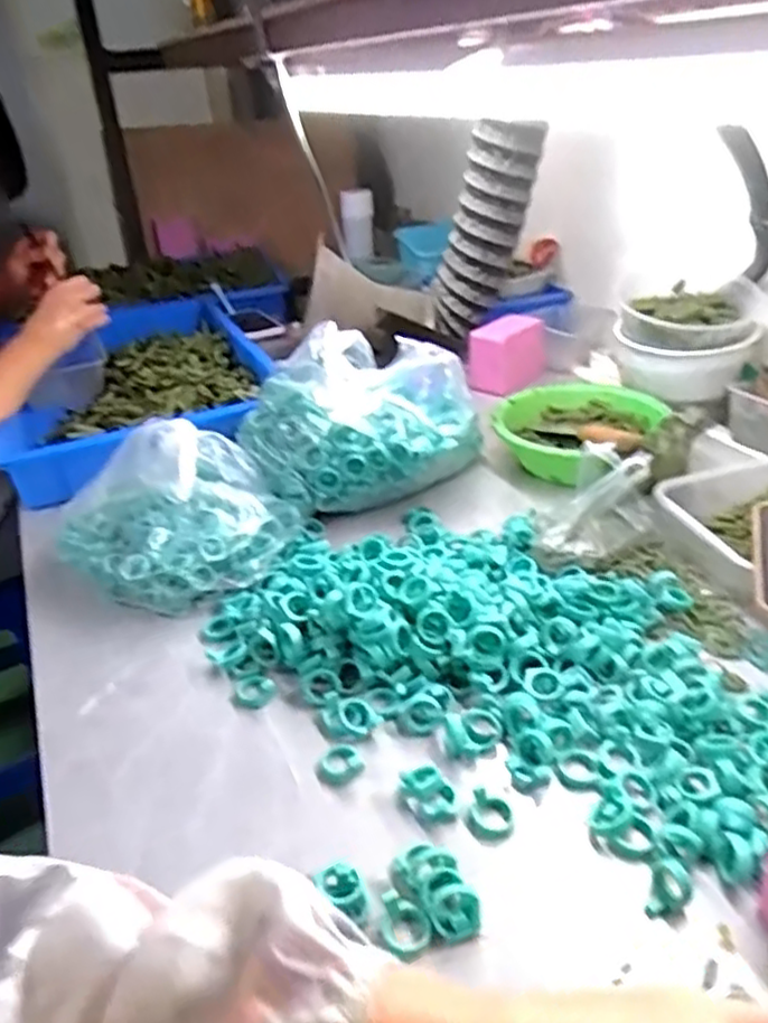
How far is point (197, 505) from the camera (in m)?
0.68
